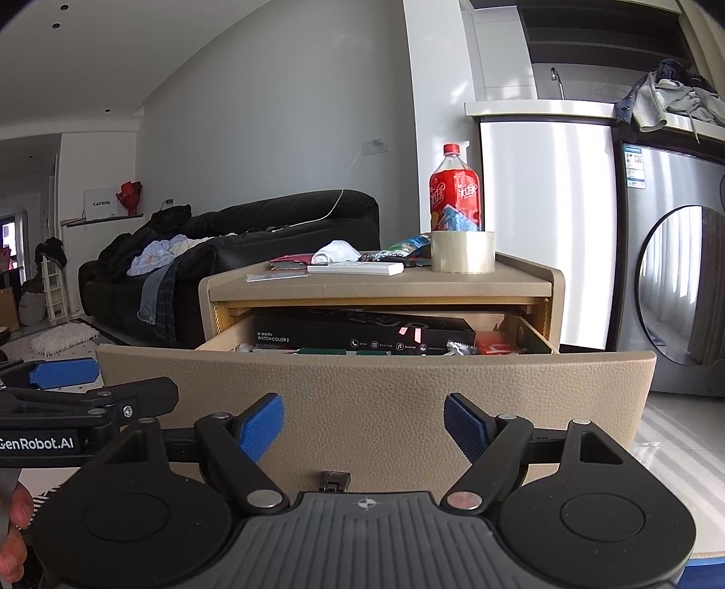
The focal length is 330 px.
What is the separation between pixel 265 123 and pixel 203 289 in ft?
7.514

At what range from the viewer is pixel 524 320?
381 mm

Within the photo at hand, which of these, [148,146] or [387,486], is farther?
[148,146]

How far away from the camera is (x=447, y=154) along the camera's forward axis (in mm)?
530

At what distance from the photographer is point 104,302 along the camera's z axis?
1745mm

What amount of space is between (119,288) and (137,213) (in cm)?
279.9

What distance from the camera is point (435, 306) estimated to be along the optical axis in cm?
46.8

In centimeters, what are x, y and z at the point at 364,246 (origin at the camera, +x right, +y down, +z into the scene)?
(0.9, -36.9, 160.4)

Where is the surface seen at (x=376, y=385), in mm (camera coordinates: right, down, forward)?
(7, 33, 176)

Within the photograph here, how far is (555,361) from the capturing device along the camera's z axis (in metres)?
0.160

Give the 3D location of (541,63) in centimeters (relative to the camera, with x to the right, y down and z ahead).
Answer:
(86.0, -125.5, 109.3)

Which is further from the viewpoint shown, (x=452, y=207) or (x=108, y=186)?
(x=108, y=186)

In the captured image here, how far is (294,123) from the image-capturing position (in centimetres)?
198.4

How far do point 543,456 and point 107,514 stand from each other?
0.354 ft

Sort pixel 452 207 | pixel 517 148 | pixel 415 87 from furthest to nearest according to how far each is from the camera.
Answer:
pixel 415 87 > pixel 517 148 > pixel 452 207

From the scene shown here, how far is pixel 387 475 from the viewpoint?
7.52 inches

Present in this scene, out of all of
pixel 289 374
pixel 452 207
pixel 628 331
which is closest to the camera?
pixel 289 374

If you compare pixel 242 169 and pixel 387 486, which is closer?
pixel 387 486

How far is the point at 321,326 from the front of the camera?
1.314 feet

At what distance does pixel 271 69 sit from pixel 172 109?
5.231ft

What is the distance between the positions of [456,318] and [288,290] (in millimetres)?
225

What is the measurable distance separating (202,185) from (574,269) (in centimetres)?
294.0

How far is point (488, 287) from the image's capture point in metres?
0.343
